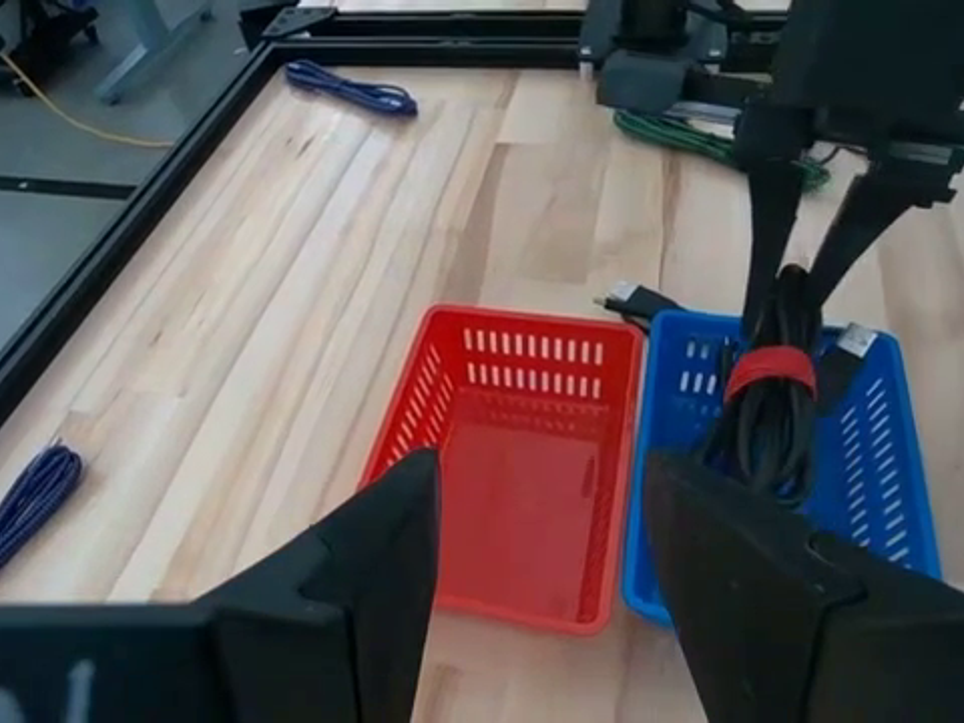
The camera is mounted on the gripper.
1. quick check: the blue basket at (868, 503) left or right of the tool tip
Right.
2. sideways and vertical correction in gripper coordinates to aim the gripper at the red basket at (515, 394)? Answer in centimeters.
0.5cm to the right, 8.7cm down.
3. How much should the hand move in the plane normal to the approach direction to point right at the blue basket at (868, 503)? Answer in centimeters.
16.2cm to the right, 10.3cm down.
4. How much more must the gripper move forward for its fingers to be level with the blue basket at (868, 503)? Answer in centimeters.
15.9cm.
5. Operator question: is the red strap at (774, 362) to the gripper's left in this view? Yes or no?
No.
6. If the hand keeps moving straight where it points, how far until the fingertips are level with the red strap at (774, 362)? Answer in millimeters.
118mm.
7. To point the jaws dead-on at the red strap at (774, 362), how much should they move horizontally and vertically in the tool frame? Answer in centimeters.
9.0cm to the right, 2.0cm down.
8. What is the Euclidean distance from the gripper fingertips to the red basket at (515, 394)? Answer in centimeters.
26.4cm.
